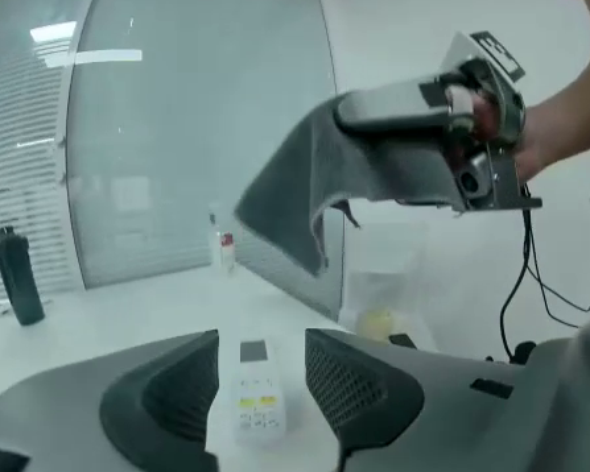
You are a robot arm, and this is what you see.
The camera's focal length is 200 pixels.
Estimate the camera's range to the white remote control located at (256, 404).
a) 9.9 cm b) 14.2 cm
b

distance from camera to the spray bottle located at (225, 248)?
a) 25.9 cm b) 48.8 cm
b

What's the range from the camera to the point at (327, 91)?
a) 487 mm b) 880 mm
b

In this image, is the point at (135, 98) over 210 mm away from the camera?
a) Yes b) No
a

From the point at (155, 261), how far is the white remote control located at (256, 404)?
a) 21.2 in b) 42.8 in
a

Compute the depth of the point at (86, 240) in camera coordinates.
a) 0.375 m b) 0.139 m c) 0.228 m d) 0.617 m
a

